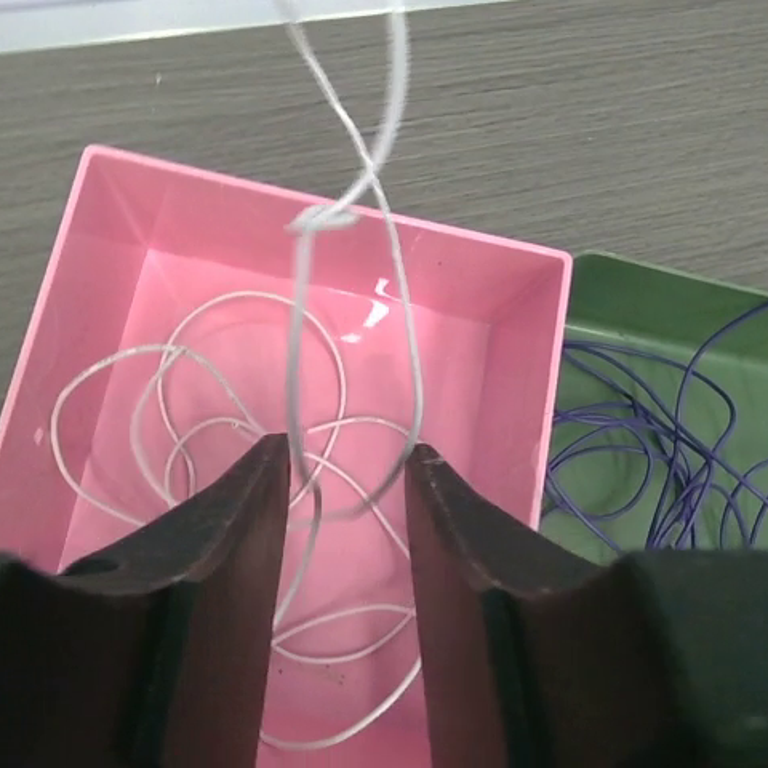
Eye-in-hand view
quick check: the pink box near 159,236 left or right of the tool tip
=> Left
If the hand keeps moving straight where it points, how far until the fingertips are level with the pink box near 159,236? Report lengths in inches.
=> 4.2 inches
